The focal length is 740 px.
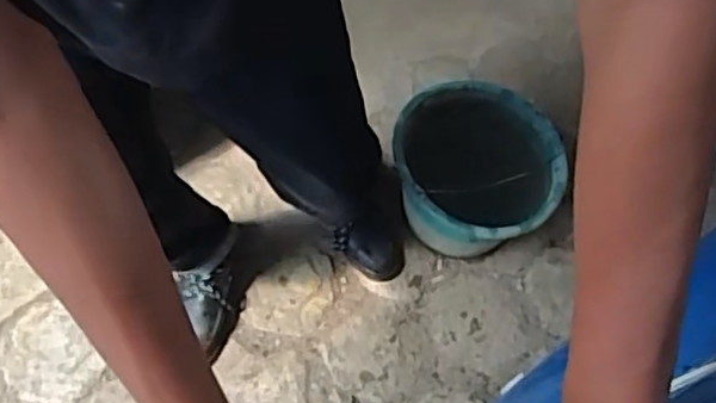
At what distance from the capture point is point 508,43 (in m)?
1.66

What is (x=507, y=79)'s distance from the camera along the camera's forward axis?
1.64 m

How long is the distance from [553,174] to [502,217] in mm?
126

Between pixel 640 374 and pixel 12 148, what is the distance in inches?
13.36

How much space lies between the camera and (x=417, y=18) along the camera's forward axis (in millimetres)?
1651

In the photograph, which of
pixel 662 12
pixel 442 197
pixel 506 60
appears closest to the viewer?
pixel 662 12

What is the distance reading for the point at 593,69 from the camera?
34.3cm

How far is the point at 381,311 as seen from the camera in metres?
1.34

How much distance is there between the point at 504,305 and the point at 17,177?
1103 millimetres

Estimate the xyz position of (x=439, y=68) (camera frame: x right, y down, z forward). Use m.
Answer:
(0.177, -0.288, 1.607)

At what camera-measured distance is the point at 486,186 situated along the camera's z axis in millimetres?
1226

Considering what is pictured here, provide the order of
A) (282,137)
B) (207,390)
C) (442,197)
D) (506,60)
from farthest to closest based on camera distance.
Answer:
(506,60) > (442,197) > (282,137) > (207,390)

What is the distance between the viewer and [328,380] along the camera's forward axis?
4.129ft

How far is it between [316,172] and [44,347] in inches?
28.10

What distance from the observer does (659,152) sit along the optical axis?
1.068 feet

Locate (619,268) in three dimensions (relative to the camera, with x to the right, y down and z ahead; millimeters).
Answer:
(128, 33, 364)

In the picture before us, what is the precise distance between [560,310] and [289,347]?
490 millimetres

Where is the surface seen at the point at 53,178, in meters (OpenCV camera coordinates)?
(-0.156, -0.012, 0.380)

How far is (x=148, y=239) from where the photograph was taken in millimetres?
421

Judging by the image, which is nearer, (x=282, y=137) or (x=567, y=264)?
(x=282, y=137)

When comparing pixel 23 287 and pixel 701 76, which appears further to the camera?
pixel 23 287

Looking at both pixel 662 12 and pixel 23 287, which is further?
pixel 23 287

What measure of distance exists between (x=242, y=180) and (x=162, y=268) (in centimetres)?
99.7
